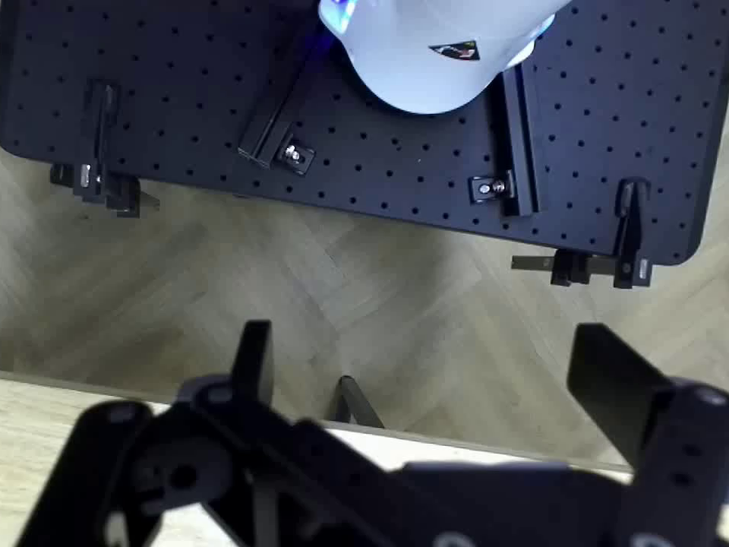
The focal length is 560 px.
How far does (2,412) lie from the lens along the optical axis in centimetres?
54.1

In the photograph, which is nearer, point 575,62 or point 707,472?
point 707,472

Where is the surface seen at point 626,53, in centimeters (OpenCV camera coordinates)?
(28.4, -24.0, 63.6)

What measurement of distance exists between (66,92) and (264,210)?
0.75 m

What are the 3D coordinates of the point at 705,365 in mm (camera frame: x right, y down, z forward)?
(859, 235, 1487)

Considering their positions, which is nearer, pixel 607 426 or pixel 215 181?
pixel 607 426

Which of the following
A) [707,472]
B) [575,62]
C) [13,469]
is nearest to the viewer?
[707,472]

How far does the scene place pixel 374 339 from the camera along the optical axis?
1341mm

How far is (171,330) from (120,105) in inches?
31.50

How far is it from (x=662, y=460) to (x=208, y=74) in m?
0.56

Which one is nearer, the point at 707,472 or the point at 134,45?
the point at 707,472

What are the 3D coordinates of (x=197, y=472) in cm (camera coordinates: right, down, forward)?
(-3.4, 4.1, 11.2)

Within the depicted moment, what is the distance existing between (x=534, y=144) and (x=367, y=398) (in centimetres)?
87.4

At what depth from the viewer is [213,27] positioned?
560 mm

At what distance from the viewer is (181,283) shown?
126.2 centimetres

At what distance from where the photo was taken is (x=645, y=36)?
25.12 inches

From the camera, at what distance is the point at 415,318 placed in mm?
1355

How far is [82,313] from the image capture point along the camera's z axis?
1.23 m

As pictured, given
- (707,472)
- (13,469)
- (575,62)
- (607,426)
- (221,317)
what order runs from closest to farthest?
(707,472) → (607,426) → (13,469) → (575,62) → (221,317)

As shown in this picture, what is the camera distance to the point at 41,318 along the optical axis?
121.4 cm

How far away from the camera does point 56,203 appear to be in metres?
1.21

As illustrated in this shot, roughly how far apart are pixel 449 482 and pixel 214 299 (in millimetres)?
1237

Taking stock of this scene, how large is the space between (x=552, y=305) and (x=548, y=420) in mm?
289
